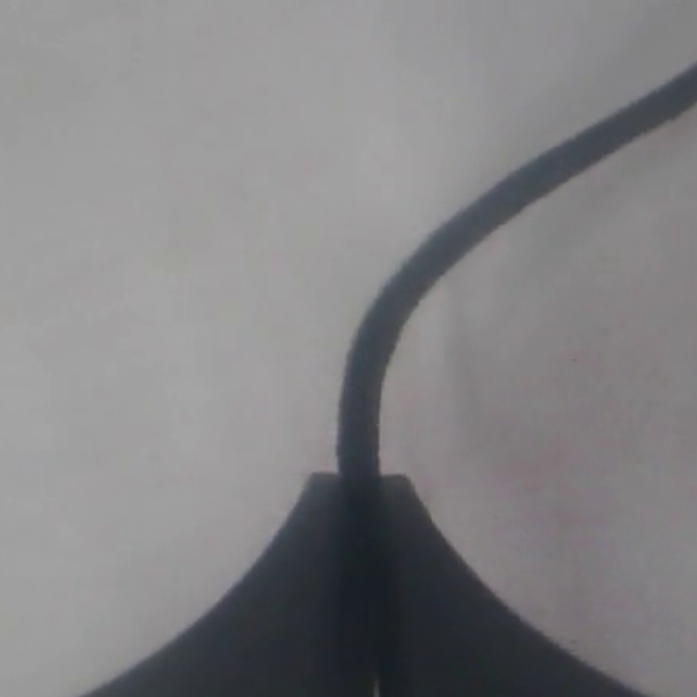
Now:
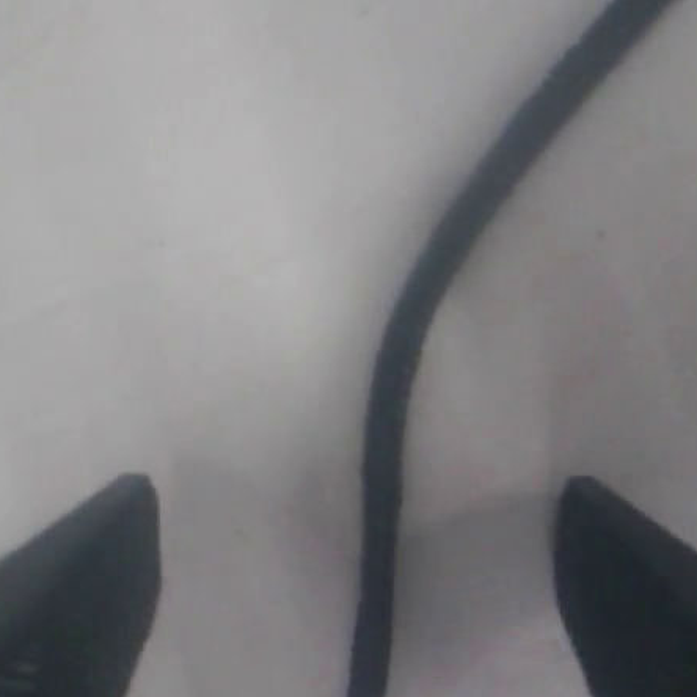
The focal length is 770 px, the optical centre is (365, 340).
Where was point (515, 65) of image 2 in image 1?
[520, 280]
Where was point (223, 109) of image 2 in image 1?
[340, 298]
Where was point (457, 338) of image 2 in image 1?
[484, 444]
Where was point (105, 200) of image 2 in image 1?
[264, 350]
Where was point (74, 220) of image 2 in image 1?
[243, 362]
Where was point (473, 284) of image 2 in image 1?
[494, 411]
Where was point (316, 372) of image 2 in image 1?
[393, 463]
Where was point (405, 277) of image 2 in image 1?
[452, 404]
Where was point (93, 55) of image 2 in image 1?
[261, 264]
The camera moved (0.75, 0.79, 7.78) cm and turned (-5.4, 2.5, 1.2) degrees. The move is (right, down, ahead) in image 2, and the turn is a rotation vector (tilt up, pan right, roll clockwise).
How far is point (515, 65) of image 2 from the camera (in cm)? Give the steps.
In image 1: (520, 280)
Lens distortion: small
Corrected for the turn = (520, 280) rotated by (5.4, -2.5, -1.2) degrees = (485, 204)
Parallax in y = 204 - 65 = 139 px
Pixels from centre = 204 - 340 = -136 px
Depth = (focal length · move down - pixels from centre · move ahead) / parallax = (770 · 0.79 - (-136) · 7.78) / 139 = (608.3 - (-1058.08)) / 139 = 1666.38 / 139 = 12.0 cm
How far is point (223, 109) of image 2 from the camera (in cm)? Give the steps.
In image 1: (340, 298)
Lens distortion: small
Corrected for the turn = (340, 298) rotated by (5.4, -2.5, -1.2) degrees = (304, 225)
Parallax in y = 225 - 109 = 116 px
Pixels from centre = 225 - 340 = -115 px
Depth = (focal length · move down - pixels from centre · move ahead) / parallax = (770 · 0.79 - (-115) · 7.78) / 116 = (608.3 - (-894.7)) / 116 = 1503 / 116 = 13.0 cm
